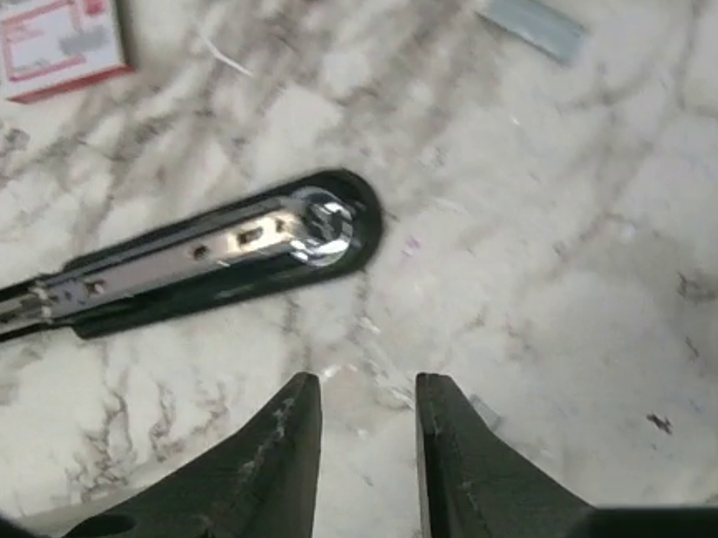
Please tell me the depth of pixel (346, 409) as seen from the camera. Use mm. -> 284 mm
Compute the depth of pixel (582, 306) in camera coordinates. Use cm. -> 24.2 cm
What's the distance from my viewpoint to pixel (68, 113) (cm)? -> 33.3 cm
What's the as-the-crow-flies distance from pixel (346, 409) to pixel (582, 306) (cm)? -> 10.1 cm
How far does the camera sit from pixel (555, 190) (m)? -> 0.244 m
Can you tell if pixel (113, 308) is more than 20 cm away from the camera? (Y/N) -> Y
